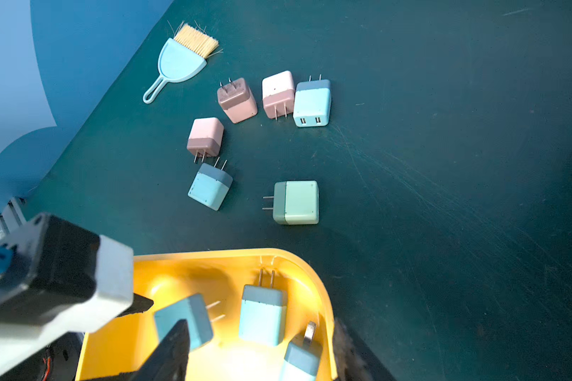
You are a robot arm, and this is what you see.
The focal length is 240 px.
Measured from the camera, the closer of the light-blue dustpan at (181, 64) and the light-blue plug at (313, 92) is the light-blue plug.
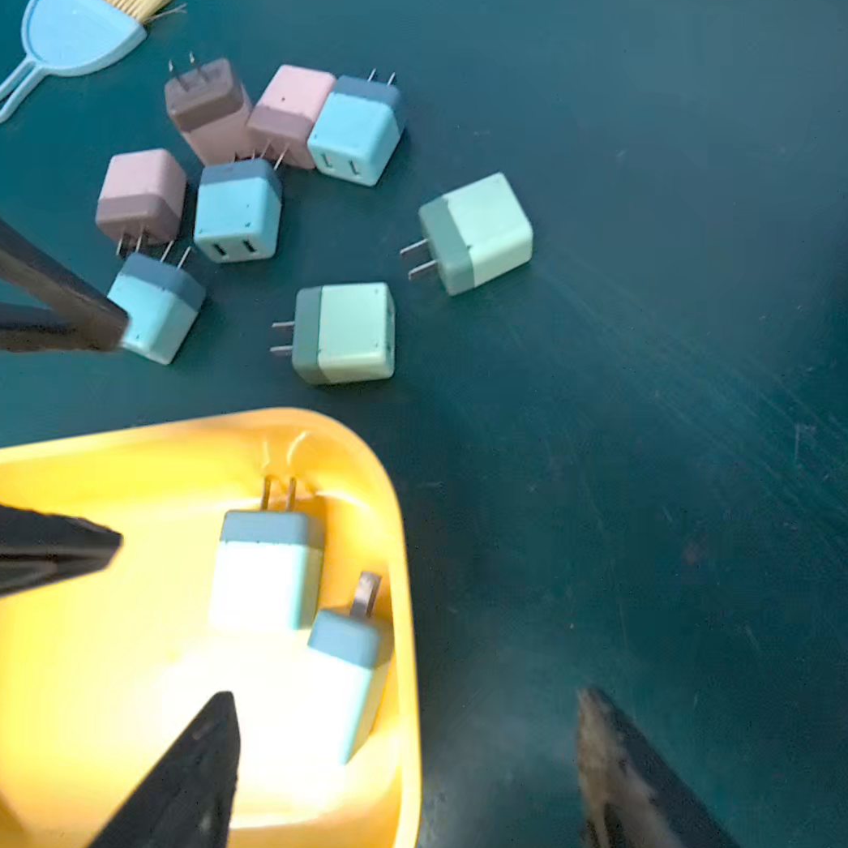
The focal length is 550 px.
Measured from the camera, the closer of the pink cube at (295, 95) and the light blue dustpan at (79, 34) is the pink cube.
